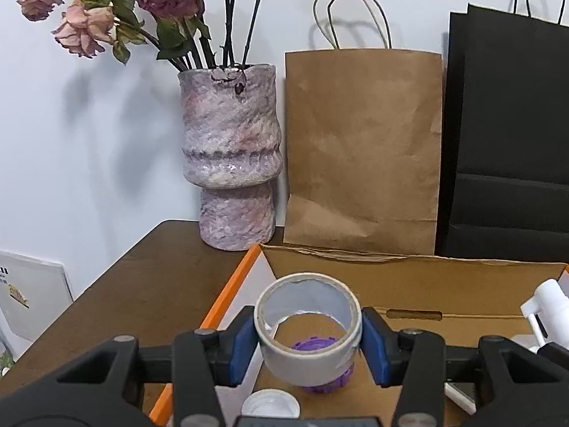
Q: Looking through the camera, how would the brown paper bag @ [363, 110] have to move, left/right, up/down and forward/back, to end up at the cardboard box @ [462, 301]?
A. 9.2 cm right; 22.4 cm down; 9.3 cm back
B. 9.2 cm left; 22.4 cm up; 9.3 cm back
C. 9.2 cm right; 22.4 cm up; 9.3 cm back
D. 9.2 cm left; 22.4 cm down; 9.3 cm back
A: A
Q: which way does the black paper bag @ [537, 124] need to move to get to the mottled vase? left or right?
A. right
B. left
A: B
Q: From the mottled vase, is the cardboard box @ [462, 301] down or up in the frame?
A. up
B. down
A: B
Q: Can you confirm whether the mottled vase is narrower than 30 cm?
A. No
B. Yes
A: B
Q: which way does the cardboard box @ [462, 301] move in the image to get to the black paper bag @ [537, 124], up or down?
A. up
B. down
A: A
